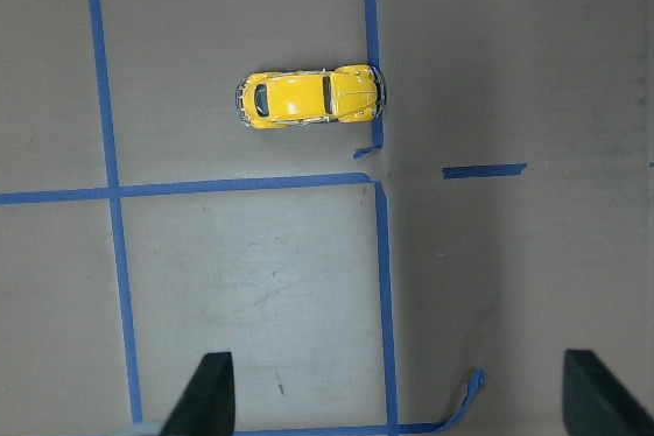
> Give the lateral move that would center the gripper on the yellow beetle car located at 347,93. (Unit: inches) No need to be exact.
Should be 1in left.
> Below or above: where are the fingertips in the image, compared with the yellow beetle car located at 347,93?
The fingertips appear below the yellow beetle car located at 347,93 in the image.
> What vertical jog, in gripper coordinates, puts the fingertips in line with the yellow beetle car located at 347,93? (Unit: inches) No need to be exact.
It's 3in up.
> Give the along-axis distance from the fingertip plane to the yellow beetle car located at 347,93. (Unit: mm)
297mm in the pointing direction.
